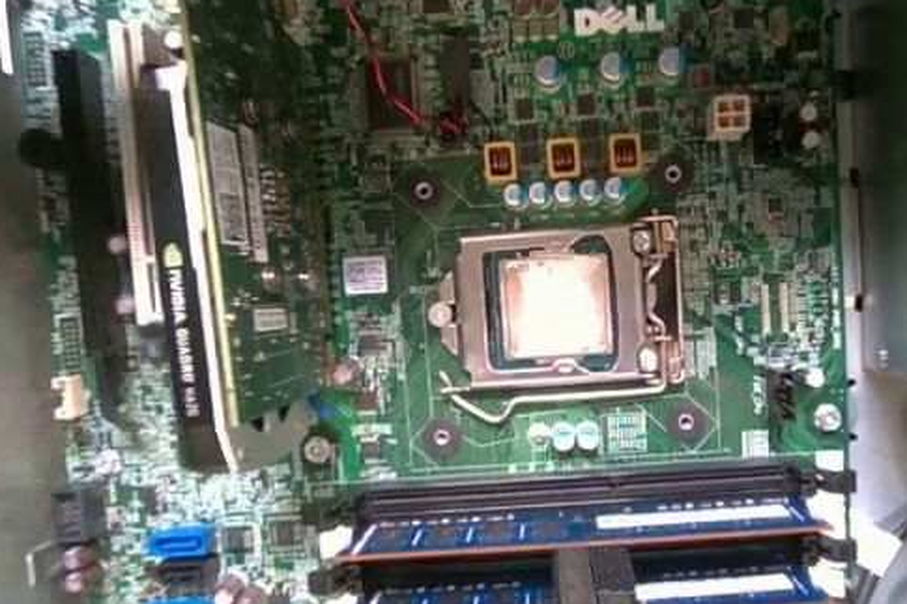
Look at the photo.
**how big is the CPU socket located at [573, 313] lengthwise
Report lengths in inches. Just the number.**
2.9

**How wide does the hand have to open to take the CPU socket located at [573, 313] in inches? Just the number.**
2.0

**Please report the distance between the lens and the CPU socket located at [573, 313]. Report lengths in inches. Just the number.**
8.7

